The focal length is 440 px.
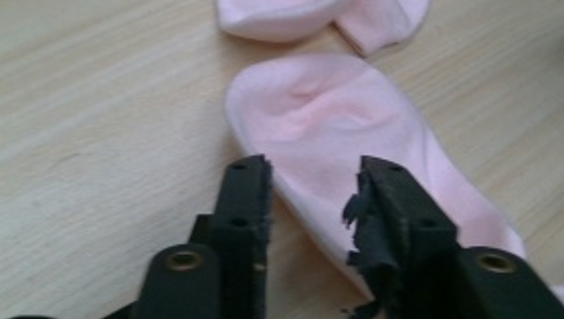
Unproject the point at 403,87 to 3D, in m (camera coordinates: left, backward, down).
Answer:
(-0.046, -0.168, -0.027)

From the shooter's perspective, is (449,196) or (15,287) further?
(449,196)

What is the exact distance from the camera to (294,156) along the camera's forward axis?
12.0cm

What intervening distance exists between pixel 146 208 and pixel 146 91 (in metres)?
0.043

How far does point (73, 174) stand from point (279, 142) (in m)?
0.063

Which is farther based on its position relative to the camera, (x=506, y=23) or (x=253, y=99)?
(x=506, y=23)

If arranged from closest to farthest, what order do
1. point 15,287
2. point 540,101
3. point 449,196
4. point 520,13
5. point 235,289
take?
point 235,289, point 15,287, point 449,196, point 540,101, point 520,13

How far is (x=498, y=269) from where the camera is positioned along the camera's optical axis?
7.0 cm

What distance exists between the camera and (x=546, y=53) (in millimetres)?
192

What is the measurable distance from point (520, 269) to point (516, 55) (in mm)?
147

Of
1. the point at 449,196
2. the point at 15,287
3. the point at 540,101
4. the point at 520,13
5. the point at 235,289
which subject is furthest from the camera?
the point at 520,13

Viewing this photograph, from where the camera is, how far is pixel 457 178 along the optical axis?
0.482 feet

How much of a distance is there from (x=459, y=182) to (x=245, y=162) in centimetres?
8.4

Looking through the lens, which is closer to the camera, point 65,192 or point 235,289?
point 235,289

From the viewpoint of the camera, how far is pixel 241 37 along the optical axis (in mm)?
166

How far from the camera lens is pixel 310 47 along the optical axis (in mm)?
170

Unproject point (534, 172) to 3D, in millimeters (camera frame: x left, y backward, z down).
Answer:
(-92, -160, 5)

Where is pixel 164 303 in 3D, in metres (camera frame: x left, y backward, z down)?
(0.017, -0.061, 0.020)

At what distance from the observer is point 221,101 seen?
15.1cm

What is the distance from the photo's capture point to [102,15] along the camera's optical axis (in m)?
0.160

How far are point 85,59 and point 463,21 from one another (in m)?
0.154

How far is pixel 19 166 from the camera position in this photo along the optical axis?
0.129m

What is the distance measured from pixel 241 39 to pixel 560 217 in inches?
5.14
